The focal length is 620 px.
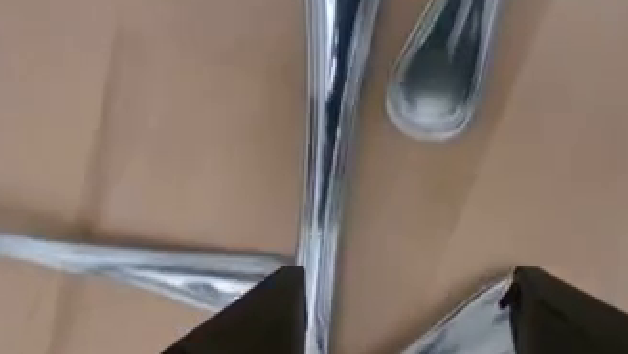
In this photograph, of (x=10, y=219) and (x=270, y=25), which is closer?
(x=270, y=25)

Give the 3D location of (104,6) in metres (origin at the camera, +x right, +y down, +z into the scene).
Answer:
(-0.049, -0.040, 0.152)

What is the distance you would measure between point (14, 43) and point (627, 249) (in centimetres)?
16.0

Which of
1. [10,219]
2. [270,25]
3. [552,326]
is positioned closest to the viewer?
[552,326]

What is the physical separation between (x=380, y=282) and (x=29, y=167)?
0.096 m

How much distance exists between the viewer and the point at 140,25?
152mm

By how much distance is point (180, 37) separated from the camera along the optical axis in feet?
0.496

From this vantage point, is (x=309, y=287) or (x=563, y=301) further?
(x=309, y=287)

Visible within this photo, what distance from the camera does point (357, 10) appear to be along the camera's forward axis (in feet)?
0.465

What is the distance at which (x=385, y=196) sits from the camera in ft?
0.506

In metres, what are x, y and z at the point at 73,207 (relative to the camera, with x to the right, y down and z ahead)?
(-0.063, 0.008, 0.168)

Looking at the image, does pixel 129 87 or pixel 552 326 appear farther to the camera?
pixel 129 87

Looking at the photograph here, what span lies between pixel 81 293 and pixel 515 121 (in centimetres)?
12.5

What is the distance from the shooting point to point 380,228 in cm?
15.7

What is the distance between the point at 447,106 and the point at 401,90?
1.1 centimetres

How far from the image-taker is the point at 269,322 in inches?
3.13

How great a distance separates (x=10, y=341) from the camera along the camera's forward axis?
0.601ft

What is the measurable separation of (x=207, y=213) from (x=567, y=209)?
0.298 feet

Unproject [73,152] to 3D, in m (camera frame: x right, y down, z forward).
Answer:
(-0.061, -0.006, 0.164)

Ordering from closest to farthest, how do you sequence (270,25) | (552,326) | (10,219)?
(552,326) → (270,25) → (10,219)

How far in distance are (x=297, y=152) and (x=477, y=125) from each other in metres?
0.044

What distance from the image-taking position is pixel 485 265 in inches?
6.13

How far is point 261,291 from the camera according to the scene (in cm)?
9.1
